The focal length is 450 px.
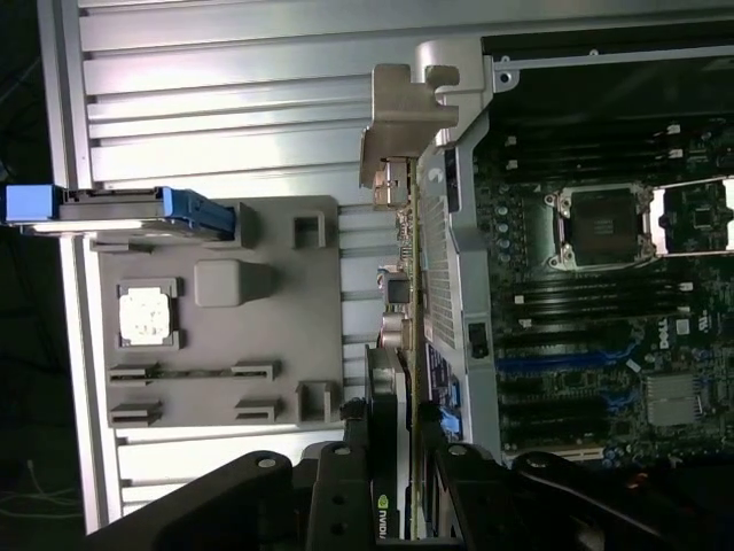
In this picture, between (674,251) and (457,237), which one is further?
(674,251)

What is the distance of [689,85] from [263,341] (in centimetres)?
39.3

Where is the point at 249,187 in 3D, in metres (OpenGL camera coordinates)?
(-0.107, 0.086, -0.417)

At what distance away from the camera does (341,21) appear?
0.409 meters

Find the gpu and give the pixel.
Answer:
(396,288)

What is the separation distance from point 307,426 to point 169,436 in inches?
5.18

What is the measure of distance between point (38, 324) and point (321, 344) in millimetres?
1206

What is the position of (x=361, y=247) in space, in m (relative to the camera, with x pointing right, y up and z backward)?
(-0.004, 0.031, -0.418)

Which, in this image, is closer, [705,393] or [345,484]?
[345,484]

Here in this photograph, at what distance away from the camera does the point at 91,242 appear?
1.216 feet

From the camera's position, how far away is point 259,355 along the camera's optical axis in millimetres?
414

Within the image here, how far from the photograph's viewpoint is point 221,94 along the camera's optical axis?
0.414 meters

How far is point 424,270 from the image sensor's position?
0.379 metres

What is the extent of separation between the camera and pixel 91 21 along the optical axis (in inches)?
16.31

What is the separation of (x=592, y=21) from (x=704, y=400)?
35.9 cm

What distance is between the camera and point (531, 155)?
1.296ft

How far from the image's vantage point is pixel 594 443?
401 millimetres

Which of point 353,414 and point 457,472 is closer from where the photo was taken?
point 457,472
